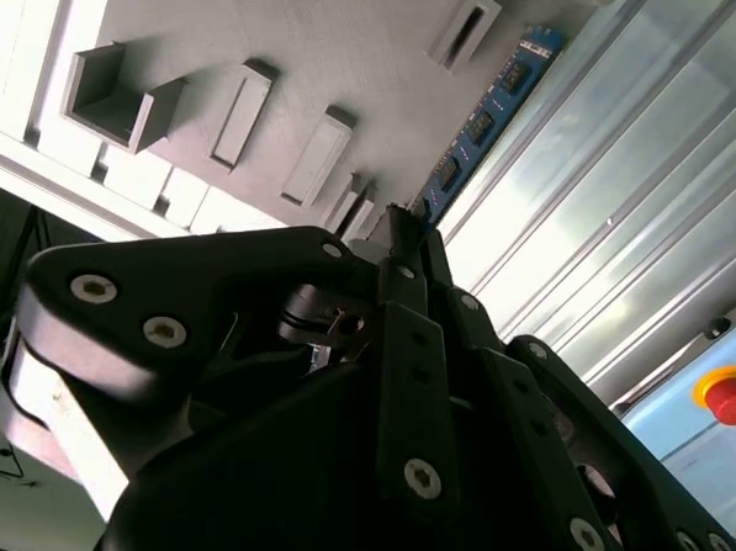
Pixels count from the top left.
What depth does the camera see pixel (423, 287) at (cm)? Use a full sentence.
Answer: Seen from the camera, pixel (423, 287) lies at a depth of 12.4 centimeters.
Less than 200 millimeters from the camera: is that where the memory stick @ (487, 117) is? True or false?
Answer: True.
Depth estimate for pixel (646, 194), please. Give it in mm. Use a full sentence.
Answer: Pixel (646, 194) is at a depth of 286 millimeters.
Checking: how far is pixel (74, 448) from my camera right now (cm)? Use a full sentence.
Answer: The distance from the camera to pixel (74, 448) is 7.4 centimeters.
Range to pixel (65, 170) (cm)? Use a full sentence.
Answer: Pixel (65, 170) appears at a camera distance of 29.3 centimeters.
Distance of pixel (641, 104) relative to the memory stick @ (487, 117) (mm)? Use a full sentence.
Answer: From the memory stick @ (487, 117) to pixel (641, 104) it is 164 millimeters.
